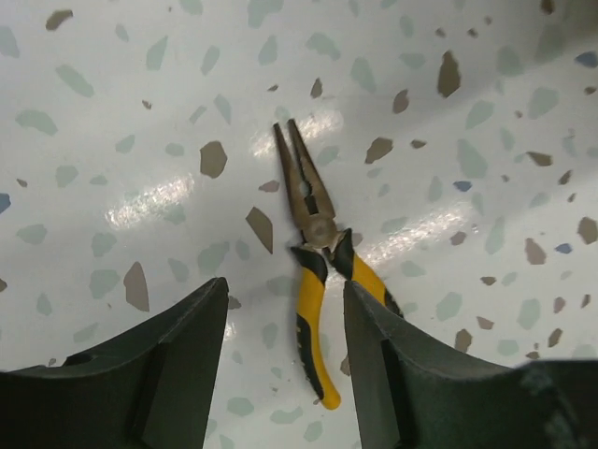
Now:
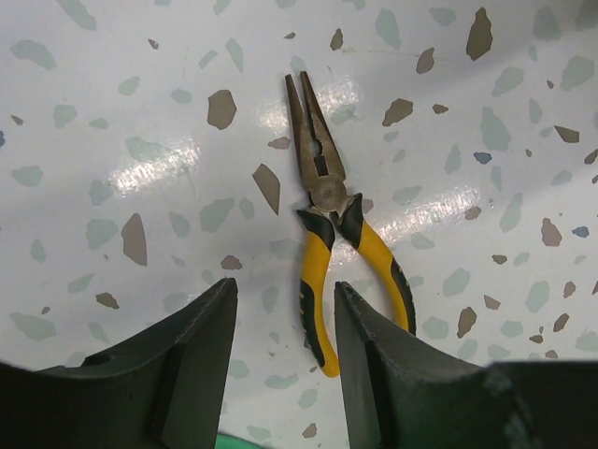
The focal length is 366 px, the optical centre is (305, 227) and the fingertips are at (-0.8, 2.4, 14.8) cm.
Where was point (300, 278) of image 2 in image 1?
[296, 312]
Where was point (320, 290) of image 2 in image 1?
[316, 323]
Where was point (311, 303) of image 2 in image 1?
[308, 336]
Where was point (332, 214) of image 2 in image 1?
[324, 250]
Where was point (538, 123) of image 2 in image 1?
[512, 151]
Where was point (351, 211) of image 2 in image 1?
[342, 246]
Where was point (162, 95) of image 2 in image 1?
[156, 150]
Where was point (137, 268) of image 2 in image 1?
[140, 315]
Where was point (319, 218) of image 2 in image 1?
[311, 254]
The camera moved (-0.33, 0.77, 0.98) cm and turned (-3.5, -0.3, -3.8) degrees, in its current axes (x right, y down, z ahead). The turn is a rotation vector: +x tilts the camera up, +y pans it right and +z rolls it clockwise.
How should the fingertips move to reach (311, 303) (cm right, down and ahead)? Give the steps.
In image 1: (308, 336)
Lens distortion: small
With the camera's turn undone = (308, 336) rotated by (3.5, 0.3, 3.8) degrees = (303, 312)
Parallax in y = 312 − 303 = 9 px, too small to triangulate
Estimated depth ≈ 19.3 cm
Right of the camera = (x − centre x) × depth / focal length = (311 − 305) × 19.3 / 366 = 0.3 cm
Down from the camera = (y − centre y) × depth / focal length = (303 − 227) × 19.3 / 366 = 4.0 cm
From the fingertips = (right, down, depth) − fingertips = (0.3, 4.0, 19.3) − (-0.8, 2.4, 14.8) = (1.1, 1.6, 4.5) cm
Between the fingers? no
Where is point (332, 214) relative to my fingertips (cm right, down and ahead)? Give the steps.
In image 1: (324, 250)
Lens distortion: small
With the camera's turn undone = (324, 250) rotated by (3.5, 0.3, 3.8) degrees = (325, 229)
Parallax in y = 229 − 214 = 15 px
Pixels from centre = 229 − 227 = 2 px
Depth = (focal length × move down − pixels from centre × move ahead) / parallax = (366 × 0.77 − 2 × 0.98) / 15 = (281.82 − 1.96) / 15 = 279.86 / 15 = 18.7 cm
Right of the camera = (x − centre x) × depth / focal length = (332 − 305) × 18.7 / 366 = 1.4 cm
Down from the camera = (y − centre y) × depth / focal length = (214 − 227) × 18.7 / 366 = -0.7 cm
From the fingertips = (right, down, depth) − fingertips = (1.4, -0.7, 18.7) − (-0.8, 2.4, 14.8) = (2.2, -3.1, 3.9) cm
Between the fingers? no
